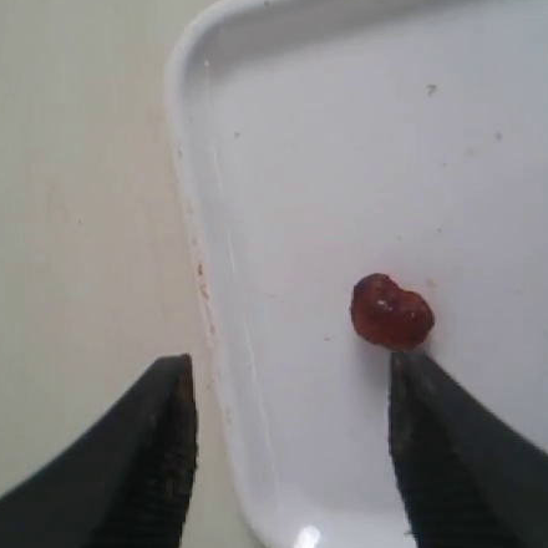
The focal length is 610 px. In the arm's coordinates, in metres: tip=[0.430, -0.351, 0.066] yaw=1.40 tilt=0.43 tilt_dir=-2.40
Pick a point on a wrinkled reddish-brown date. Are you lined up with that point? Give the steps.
Wrinkled reddish-brown date: at (390, 315)
Spot straight below the gripper: (360, 324)
Offset right in the picture ≈ 0.009 m
Offset up in the picture ≈ 0.004 m
Picture right, in the arm's axes = (cos(yaw), sin(yaw)) = (cos(1.40), sin(1.40)) = (0.170, 0.985)
Picture up, in the arm's axes = (-sin(yaw), cos(yaw)) = (-0.985, 0.170)
Move = offset right * picture right + offset up * picture up = 0.009 * (0.170, 0.985) + 0.004 * (-0.985, 0.170) = (-0.002, 0.010) m
New position = tip + move = (0.430, -0.351) + (-0.002, 0.010) = (0.428, -0.341) m
Length of the move = sqrt((-0.002)^2 + 0.010^2) = 0.010 m
Lined up (within 0.02 m)? 0.010 < 0.02, so yes
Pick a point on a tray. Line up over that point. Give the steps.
Tray: at (460, 131)
Spot straight below the gripper: (360, 324)
Offset right in the picture ≈ 0.025 m
Offset up in the picture ≈ 0.056 m
Picture right, in the arm's axes = (cos(yaw), sin(yaw)) = (cos(1.40), sin(1.40)) = (0.170, 0.985)
Picture up, in the arm's axes = (-sin(yaw), cos(yaw)) = (-0.985, 0.170)
Move = offset right * picture right + offset up * picture up = 0.025 * (0.170, 0.985) + 0.056 * (-0.985, 0.170) = (-0.051, 0.034) m
New position = tip + move = (0.430, -0.351) + (-0.051, 0.034) = (0.379, -0.317) m
Length of the move = sqrt((-0.051)^2 + 0.034^2) = 0.061 m
Already lined up (within 0.02 m)? 0.061 >= 0.02, so no
